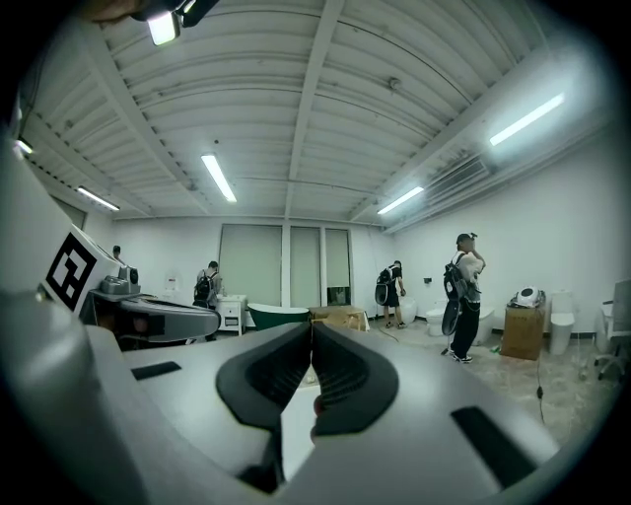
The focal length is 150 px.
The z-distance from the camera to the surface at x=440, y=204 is 93.3 inches.
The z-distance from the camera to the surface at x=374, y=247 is 165.2 inches.
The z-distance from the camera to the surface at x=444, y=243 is 106.3 inches.
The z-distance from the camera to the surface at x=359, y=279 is 154.4 inches.
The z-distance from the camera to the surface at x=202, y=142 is 56.6 inches.
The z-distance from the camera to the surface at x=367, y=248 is 163.5 inches.
